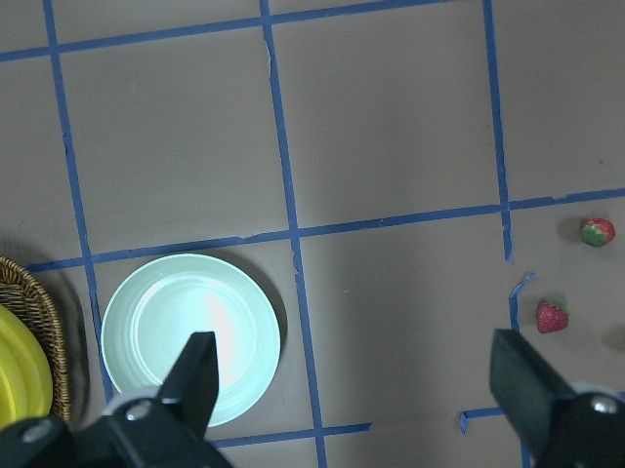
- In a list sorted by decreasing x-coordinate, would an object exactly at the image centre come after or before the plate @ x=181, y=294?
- Before
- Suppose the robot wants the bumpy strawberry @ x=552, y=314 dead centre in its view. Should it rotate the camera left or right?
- Right
